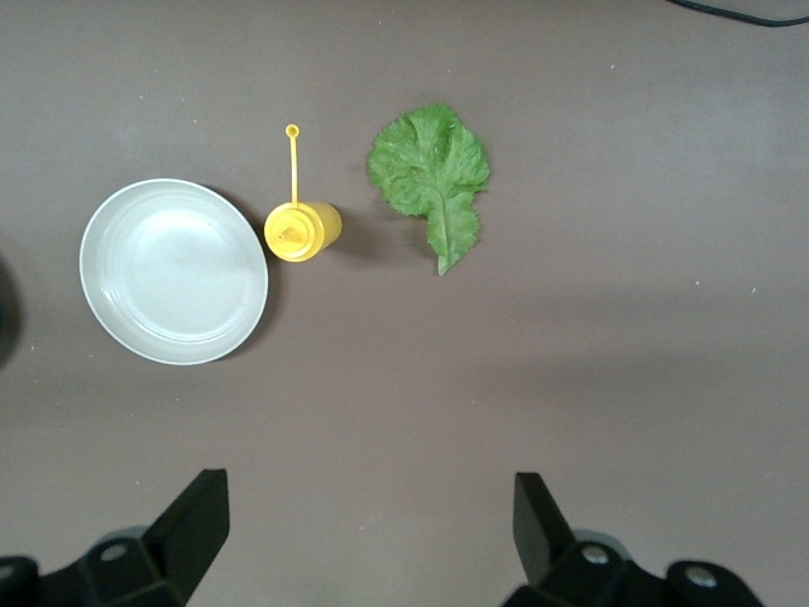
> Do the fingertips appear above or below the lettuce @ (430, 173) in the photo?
In the photo, the fingertips are below the lettuce @ (430, 173).
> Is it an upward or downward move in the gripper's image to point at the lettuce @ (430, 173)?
Looks like up.
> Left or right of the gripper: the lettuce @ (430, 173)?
Right, judging by the image.
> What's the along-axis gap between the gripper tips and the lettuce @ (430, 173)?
About 14.2in.
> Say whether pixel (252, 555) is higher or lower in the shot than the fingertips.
In the shot, pixel (252, 555) appears lower than the fingertips.
